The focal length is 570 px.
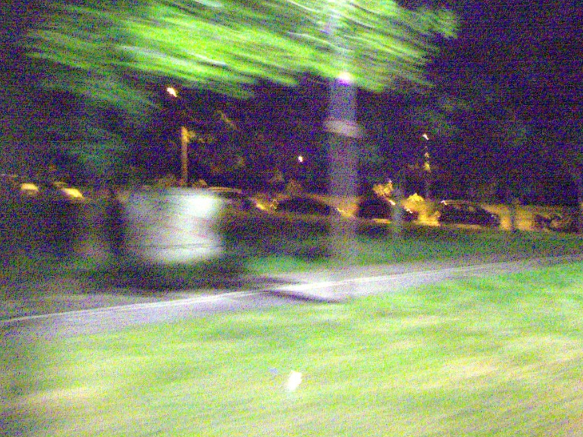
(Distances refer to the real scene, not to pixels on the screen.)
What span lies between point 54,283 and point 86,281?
0.52 m

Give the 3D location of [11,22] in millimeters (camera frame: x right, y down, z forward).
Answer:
(-1430, -965, 2880)

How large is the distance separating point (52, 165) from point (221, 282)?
16.9 feet

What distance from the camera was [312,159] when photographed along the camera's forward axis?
19151 mm

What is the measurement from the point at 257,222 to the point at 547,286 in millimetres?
16300

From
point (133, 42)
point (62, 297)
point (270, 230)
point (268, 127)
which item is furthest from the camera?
point (268, 127)

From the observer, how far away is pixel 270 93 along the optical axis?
32672mm

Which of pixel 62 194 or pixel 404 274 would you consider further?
pixel 62 194

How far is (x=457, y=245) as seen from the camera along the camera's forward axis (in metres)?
17.6

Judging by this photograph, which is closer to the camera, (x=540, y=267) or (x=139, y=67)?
(x=139, y=67)

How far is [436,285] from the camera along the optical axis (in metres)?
9.31

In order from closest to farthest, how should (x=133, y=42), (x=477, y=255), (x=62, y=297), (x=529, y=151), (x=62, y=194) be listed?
(x=133, y=42)
(x=62, y=297)
(x=62, y=194)
(x=477, y=255)
(x=529, y=151)

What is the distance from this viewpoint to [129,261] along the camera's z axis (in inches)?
452

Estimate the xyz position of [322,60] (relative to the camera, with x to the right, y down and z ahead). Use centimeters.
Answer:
(19, -94, 346)

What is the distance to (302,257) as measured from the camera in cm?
1334

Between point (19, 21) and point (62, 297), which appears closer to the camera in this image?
point (19, 21)

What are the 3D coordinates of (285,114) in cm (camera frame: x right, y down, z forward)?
(-20, -339, 1903)

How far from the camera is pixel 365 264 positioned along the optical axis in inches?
524

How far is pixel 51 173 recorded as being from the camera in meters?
12.9

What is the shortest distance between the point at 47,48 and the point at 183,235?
777 centimetres

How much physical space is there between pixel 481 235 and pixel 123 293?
17.3 metres

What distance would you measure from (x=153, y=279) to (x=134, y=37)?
7207 mm

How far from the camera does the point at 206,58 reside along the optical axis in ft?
12.3
